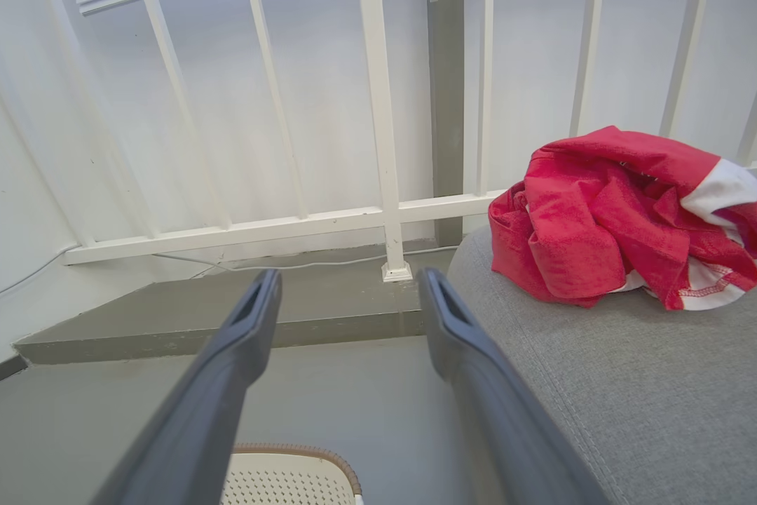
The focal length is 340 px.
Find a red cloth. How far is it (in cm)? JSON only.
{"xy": [628, 202], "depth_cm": 27.6}
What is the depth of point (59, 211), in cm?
87.3
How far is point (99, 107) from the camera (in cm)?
77.3
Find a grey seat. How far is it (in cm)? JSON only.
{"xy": [656, 383], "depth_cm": 23.4}
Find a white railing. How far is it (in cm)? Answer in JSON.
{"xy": [397, 212], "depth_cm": 79.9}
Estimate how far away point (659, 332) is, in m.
0.262
